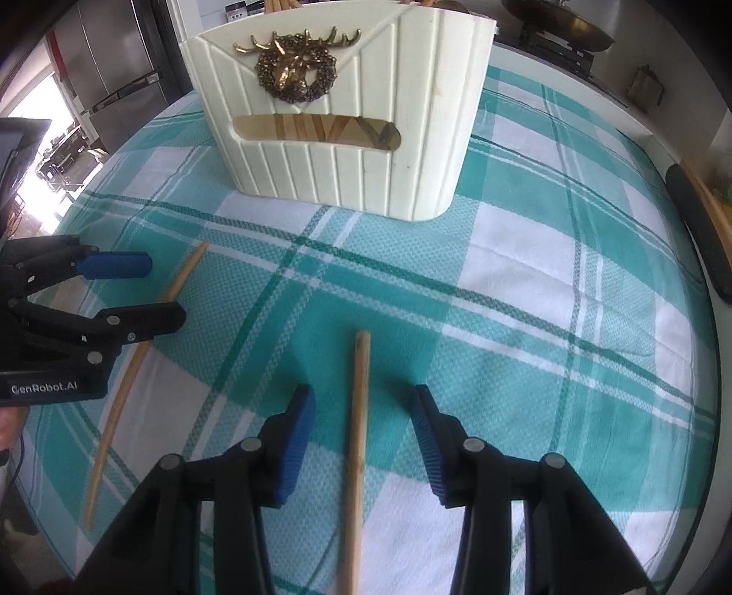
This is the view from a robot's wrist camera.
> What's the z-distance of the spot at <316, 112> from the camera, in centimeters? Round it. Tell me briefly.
It's 11 cm away.
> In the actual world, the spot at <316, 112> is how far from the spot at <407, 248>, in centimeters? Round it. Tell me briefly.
~9 cm
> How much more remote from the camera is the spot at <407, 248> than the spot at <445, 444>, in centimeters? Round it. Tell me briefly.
Looks like 8 cm.
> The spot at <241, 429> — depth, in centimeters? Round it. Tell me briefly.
Maybe 12 cm.
